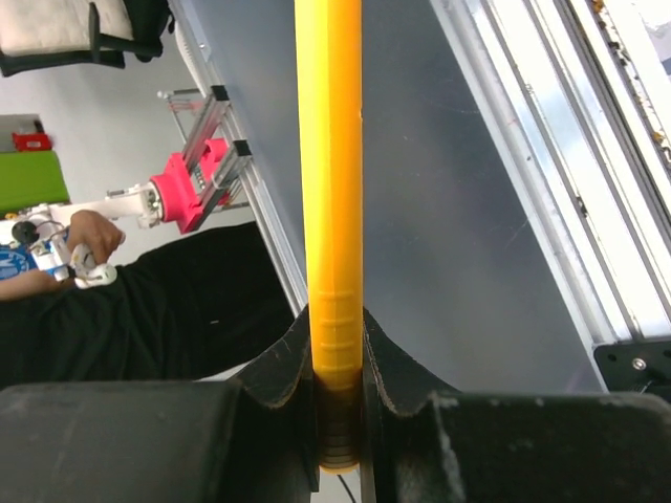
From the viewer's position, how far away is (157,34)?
5.951 feet

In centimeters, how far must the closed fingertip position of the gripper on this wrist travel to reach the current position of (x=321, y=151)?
8.8

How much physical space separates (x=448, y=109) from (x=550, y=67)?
3.93 inches

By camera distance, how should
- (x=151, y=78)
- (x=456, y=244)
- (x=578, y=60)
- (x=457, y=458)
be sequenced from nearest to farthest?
(x=457, y=458)
(x=578, y=60)
(x=456, y=244)
(x=151, y=78)

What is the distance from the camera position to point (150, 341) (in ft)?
2.992

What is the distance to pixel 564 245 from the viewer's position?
350mm

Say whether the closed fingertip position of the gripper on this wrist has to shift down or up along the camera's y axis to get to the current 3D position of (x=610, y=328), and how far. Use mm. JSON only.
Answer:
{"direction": "down", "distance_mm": 41}

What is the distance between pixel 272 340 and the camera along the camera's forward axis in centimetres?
108.1

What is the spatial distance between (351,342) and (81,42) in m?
2.186

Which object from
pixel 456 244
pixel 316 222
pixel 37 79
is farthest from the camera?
pixel 37 79

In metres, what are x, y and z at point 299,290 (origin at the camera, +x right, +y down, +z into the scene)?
(-0.079, 0.059, 0.738)

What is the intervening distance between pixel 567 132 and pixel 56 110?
2471 mm

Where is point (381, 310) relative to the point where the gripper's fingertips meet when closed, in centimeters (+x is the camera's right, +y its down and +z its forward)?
(5.2, 5.4, 41.7)

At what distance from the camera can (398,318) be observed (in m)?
0.540

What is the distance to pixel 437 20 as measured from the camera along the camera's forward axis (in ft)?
1.247

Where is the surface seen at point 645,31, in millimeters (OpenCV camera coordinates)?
(200, -150, 271)

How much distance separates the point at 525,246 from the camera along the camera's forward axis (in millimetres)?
376

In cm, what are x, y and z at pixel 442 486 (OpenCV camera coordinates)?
(0.9, 2.0, 3.6)

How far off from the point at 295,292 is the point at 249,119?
313 mm

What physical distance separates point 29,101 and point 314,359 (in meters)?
2.592

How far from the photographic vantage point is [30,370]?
829 millimetres

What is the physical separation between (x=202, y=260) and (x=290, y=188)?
0.483 meters

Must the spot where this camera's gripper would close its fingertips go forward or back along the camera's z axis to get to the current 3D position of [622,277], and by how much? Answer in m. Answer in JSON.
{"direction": "forward", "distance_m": 0.173}

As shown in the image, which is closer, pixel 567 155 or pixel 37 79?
pixel 567 155

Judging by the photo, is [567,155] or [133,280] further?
[133,280]

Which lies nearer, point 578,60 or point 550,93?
point 578,60

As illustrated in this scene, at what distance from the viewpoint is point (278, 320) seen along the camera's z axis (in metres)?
1.081
